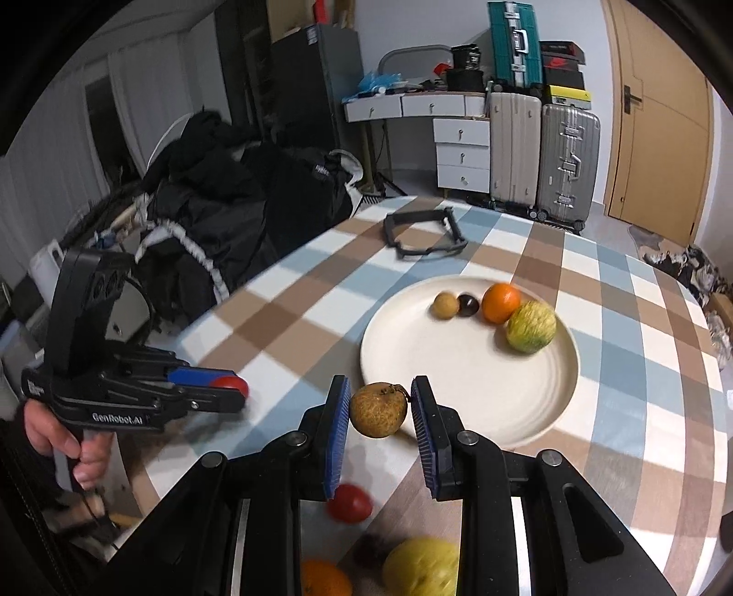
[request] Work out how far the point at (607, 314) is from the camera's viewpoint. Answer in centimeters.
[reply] 26.8 cm.
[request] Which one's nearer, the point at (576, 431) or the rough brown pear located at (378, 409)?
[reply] The rough brown pear located at (378, 409).
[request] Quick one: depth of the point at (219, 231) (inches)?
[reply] 22.7 in.
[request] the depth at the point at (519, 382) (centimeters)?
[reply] 22.2 cm.
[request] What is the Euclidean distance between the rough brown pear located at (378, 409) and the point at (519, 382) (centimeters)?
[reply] 16.9 cm.
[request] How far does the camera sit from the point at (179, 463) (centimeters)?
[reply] 18.9 cm.
